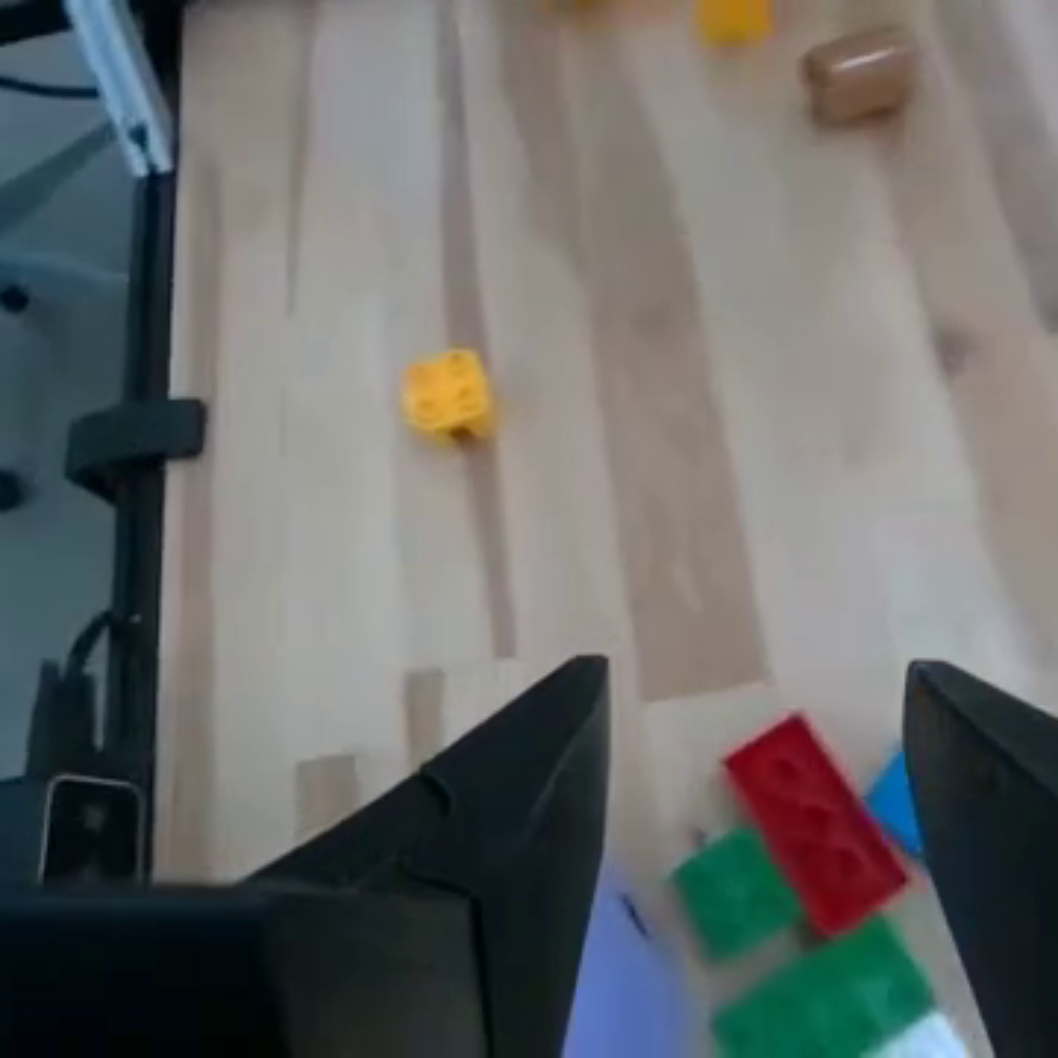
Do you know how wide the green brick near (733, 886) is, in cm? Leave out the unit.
3
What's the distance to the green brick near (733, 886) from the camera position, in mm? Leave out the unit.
301
